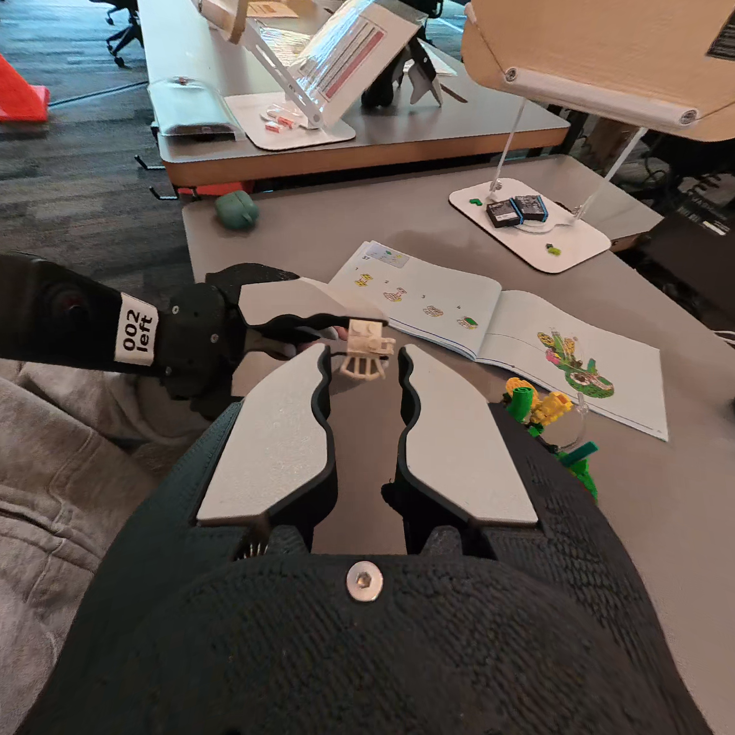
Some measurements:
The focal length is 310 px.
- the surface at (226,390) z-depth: 18.2 centimetres
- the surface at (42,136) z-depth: 194.7 centimetres
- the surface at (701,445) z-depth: 29.8 centimetres
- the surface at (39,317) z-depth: 12.9 centimetres
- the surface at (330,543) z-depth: 23.0 centimetres
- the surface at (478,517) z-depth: 6.3 centimetres
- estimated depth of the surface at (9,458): 16.9 centimetres
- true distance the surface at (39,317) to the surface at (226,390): 8.3 centimetres
